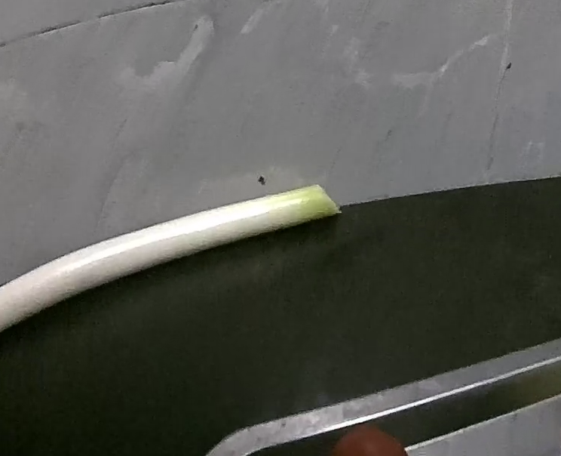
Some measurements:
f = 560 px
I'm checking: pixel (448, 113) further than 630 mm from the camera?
no
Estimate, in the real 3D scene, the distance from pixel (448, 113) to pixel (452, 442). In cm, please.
approx. 20.3 cm
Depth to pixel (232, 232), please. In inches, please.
approx. 12.4 in
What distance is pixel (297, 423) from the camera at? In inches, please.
approx. 7.8 in
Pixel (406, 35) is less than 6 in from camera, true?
no
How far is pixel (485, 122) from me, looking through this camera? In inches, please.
approx. 13.2 in
